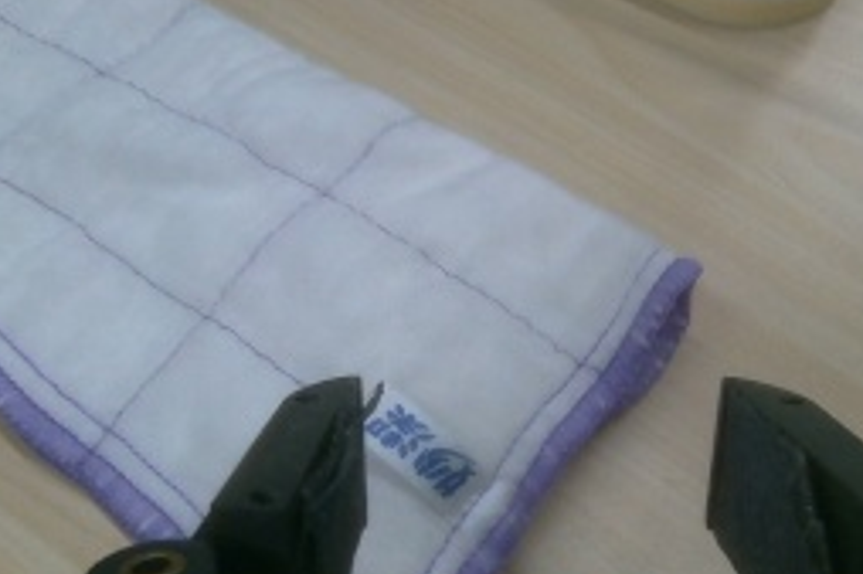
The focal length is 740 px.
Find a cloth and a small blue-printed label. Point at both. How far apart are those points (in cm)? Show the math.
Cloth: pixel (157, 229), depth ≈ 20.3 cm
Small blue-printed label: pixel (409, 439), depth ≈ 16.6 cm
Offset across the image ≈ 9.1 cm
Depth offset = 20.3 − 16.6 = 3.7 cm
Total distance = √(offset across the image² + depth offset²) = √(9.1² + 3.7²) = 9.8 cm
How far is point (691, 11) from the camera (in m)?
0.23
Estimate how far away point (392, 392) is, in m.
0.17
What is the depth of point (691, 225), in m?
0.20
